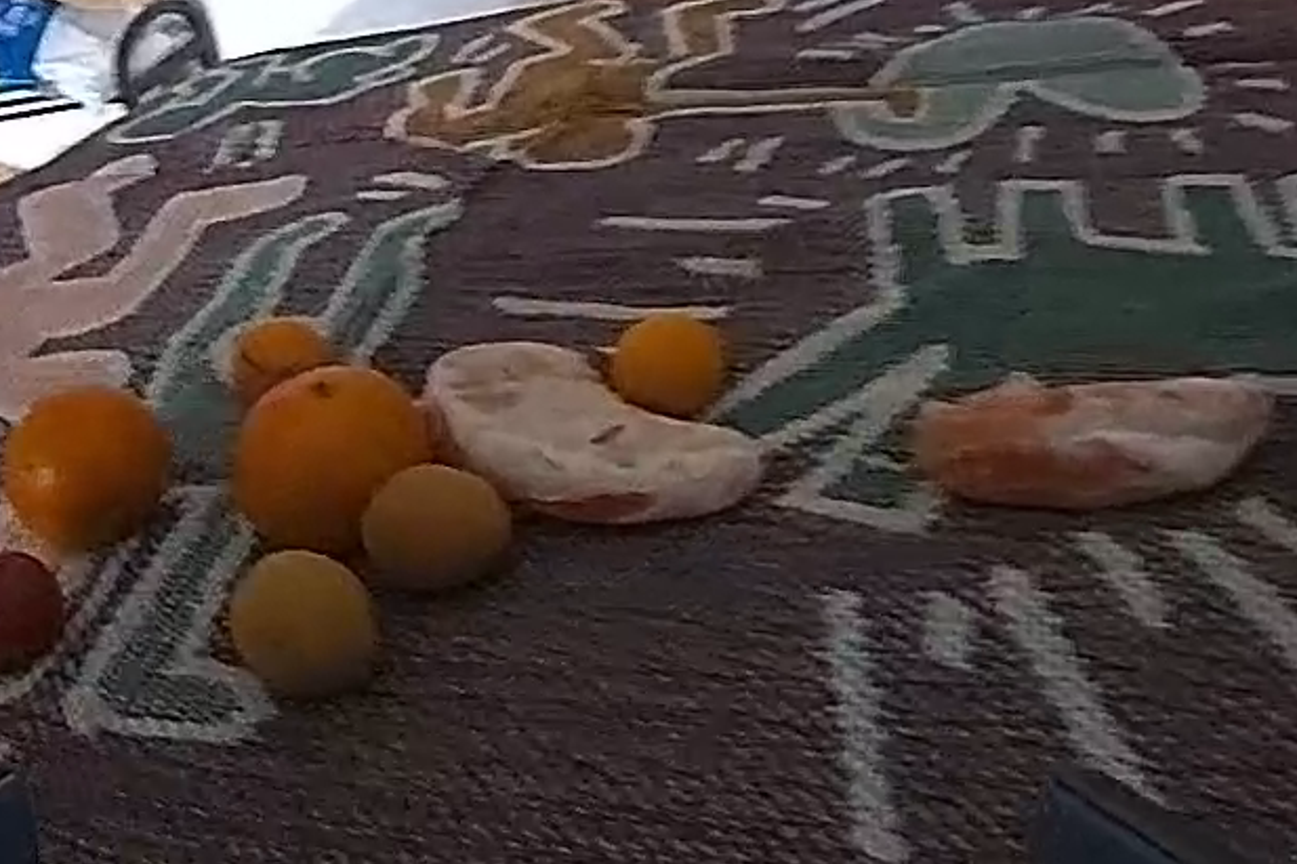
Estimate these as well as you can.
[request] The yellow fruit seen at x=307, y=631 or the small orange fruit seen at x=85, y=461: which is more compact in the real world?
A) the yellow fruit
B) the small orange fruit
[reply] A)
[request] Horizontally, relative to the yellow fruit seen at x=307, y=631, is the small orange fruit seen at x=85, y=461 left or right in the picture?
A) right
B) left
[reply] B)
